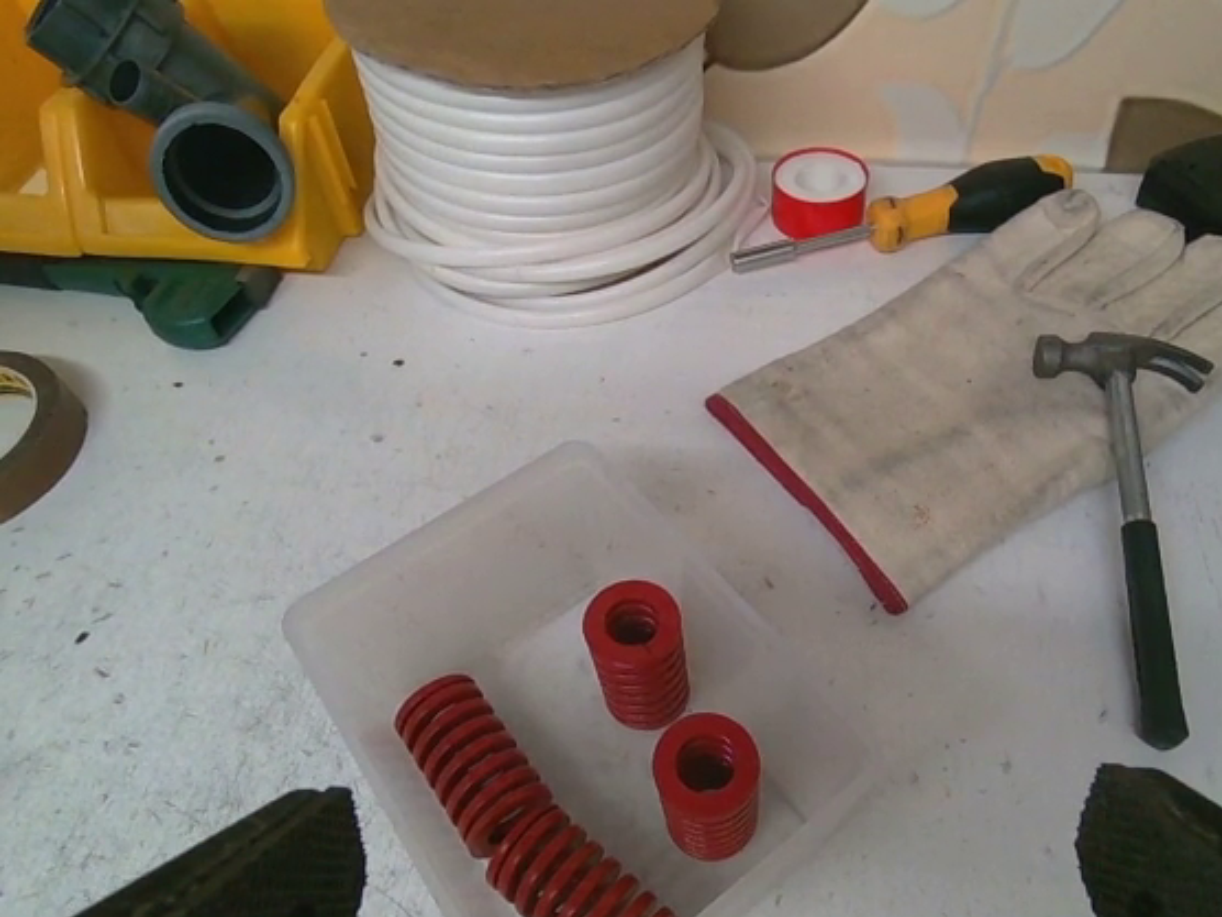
Depth comparison of the screwdriver located at x=1003, y=188 and the hammer located at x=1111, y=357: the farther is the screwdriver.
Seen from the camera, the glove located at x=911, y=427 lies at a depth of 352 millimeters.
The tape roll located at x=818, y=181 measures 47 millimeters across.
